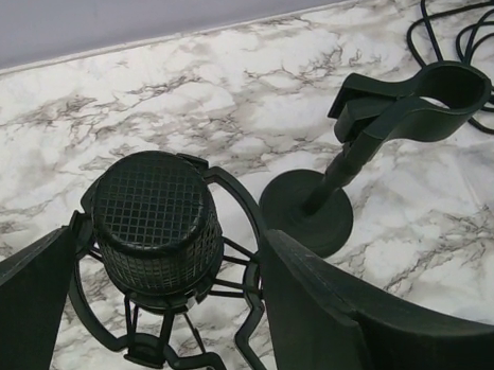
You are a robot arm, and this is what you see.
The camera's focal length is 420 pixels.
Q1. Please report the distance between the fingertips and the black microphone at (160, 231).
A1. 0.028 meters.

